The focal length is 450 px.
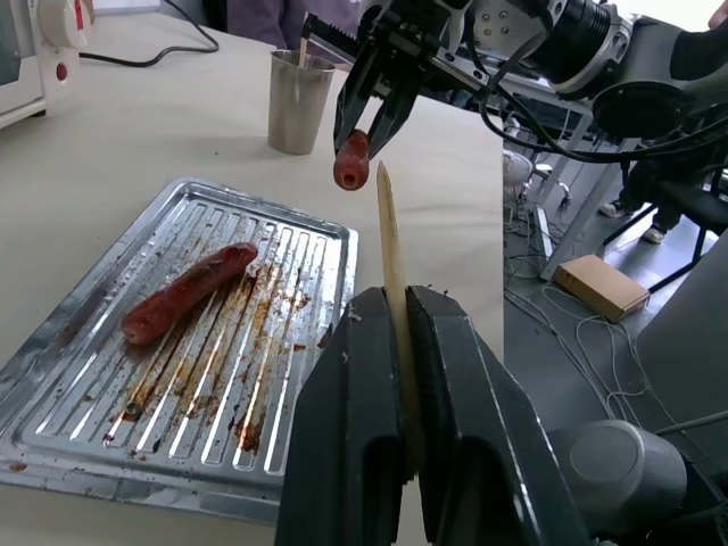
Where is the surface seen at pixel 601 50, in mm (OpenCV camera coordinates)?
(168, -160, 312)

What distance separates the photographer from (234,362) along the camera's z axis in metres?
0.220

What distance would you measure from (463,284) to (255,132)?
0.921ft

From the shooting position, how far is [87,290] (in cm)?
23.0

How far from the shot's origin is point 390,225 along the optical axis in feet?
0.408

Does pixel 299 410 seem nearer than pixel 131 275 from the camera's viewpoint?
Yes

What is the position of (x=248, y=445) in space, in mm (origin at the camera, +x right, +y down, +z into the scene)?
(-47, 70, 185)

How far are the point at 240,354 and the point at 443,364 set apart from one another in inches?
6.92

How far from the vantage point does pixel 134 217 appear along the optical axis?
0.297 m

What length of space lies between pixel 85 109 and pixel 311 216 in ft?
0.845

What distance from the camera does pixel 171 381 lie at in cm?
20.1

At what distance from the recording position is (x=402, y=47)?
0.883 ft

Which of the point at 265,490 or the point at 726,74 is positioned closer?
the point at 265,490

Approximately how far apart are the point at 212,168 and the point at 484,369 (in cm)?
36.2

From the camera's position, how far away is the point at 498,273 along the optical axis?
1.202 feet

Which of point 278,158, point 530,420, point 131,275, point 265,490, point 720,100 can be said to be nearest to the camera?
point 530,420

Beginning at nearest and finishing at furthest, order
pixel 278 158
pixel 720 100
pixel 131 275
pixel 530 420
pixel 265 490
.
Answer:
pixel 530 420 < pixel 265 490 < pixel 131 275 < pixel 720 100 < pixel 278 158

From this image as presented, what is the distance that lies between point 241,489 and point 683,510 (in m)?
0.352

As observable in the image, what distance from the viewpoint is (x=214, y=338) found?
228mm

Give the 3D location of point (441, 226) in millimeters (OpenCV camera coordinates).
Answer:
(71, -45, 404)

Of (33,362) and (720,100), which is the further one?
(720,100)

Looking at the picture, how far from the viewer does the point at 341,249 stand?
324mm

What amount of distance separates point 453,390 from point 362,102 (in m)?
0.254
